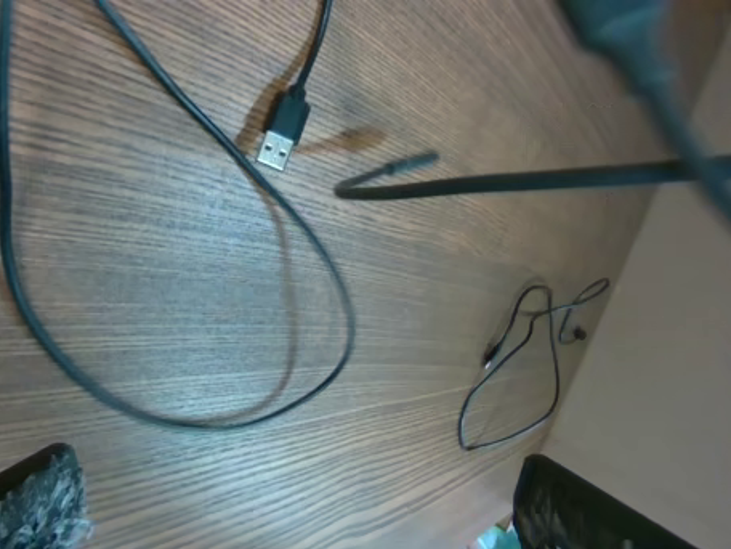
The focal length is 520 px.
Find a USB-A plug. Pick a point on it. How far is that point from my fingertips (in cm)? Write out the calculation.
Where the fingertips would meet: at (300, 474), depth ~ 9.5 cm
USB-A plug: at (289, 114), depth ~ 20.8 cm
Ahead = object depth - fingertip depth = 20.8 - 9.5 = 11.3 cm
Right of the fingertips ~ -0.6 cm
Down from the fingertips ~ -10.4 cm
Total distance = sqrt(ahead**2 + right**2 + down**2) = sqrt(11.3**2 + (-0.6)**2 + (-10.4)**2) = 15.4 cm
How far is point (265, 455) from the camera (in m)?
0.29
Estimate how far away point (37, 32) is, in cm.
14.5
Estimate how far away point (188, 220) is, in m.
0.20
